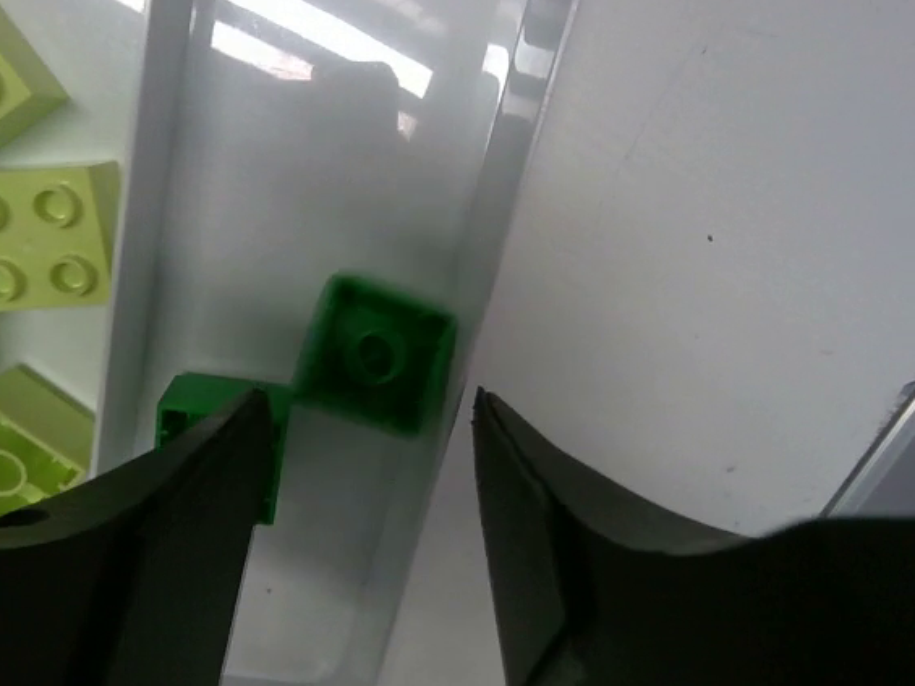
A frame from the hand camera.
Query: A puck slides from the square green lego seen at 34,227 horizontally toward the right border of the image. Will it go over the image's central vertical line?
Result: yes
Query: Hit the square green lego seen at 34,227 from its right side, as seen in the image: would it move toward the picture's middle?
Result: no
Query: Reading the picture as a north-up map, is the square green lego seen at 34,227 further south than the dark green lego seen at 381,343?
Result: no
